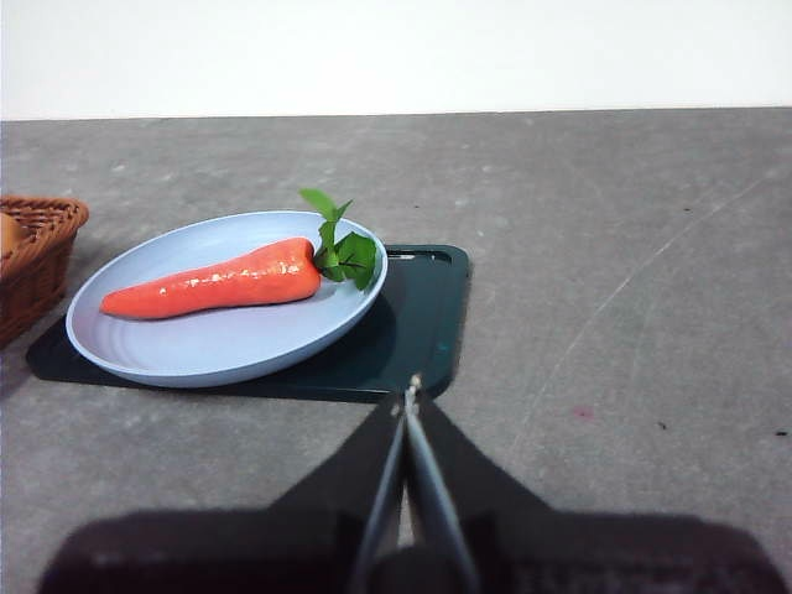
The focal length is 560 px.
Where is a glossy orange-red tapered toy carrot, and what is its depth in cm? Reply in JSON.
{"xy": [276, 272], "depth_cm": 35.9}
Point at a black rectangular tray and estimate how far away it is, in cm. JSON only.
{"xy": [408, 334], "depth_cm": 34.8}
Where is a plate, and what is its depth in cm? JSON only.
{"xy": [215, 347], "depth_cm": 34.4}
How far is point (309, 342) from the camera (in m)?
0.303
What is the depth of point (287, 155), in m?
0.659
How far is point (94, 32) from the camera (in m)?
0.791
